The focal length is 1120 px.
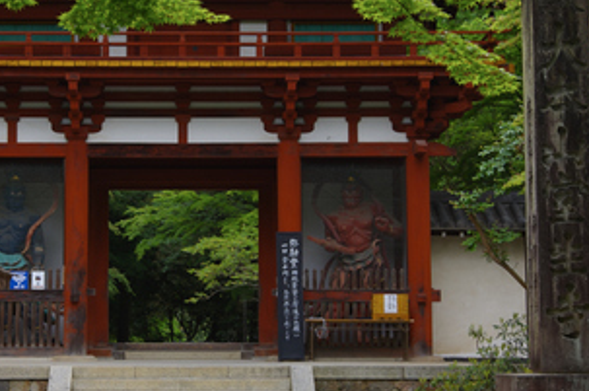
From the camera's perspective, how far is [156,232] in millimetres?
26413

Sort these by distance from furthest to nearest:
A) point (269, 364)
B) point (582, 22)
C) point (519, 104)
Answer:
point (519, 104), point (269, 364), point (582, 22)

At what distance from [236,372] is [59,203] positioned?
3.92 meters

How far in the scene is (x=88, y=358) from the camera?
16.1 meters

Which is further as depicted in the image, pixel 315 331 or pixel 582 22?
pixel 315 331

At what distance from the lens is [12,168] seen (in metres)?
16.8

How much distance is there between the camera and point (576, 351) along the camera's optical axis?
9.44m

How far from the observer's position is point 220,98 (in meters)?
17.3

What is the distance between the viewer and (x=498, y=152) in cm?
1618

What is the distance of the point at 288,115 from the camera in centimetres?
1694

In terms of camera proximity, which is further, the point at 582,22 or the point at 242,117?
the point at 242,117

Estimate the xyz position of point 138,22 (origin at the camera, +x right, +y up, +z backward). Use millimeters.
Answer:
(-879, 978, -6225)

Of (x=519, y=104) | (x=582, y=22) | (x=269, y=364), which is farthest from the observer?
(x=519, y=104)

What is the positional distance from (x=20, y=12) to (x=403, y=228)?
6.75 m

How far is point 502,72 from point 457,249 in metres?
11.1

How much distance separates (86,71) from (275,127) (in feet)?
10.1

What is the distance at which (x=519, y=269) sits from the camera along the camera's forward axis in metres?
18.8

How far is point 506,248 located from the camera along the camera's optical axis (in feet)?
61.4

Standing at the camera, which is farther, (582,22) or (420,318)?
(420,318)

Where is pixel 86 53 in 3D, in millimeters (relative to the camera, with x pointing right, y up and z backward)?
(-3237, 2210, -17096)

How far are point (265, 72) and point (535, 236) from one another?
7646 mm

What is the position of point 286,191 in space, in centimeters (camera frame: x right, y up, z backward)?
(-13, 6, -1694)

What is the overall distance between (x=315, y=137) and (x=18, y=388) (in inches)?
233
